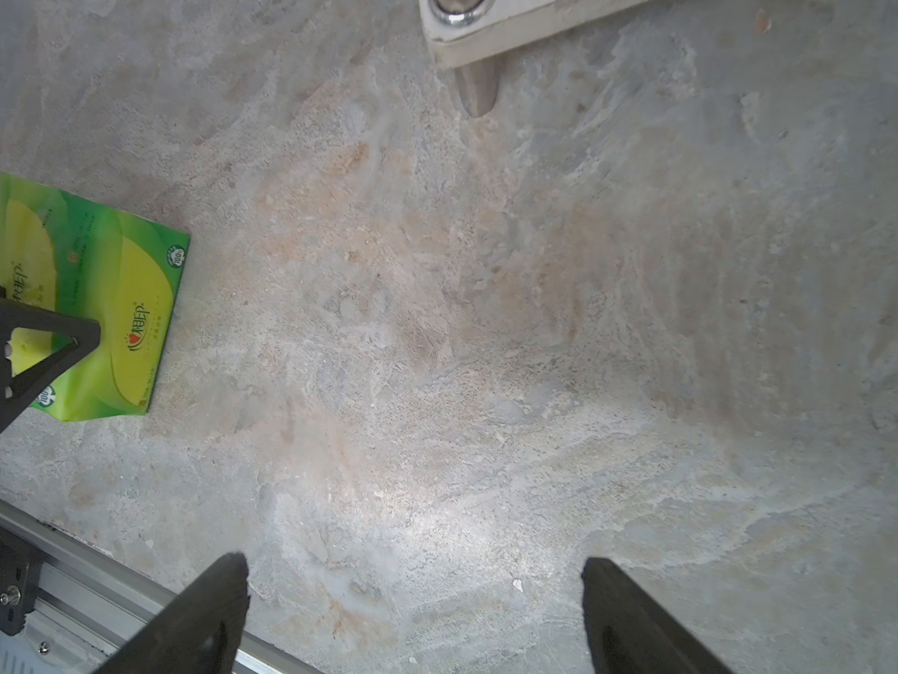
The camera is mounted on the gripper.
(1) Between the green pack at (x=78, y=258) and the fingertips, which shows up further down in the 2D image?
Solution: the fingertips
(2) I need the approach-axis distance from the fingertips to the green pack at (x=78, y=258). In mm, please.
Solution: 180
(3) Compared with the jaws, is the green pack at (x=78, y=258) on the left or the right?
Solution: left
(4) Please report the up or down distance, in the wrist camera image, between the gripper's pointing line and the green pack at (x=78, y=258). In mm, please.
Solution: up by 32
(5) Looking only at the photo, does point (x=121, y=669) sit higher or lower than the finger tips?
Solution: lower
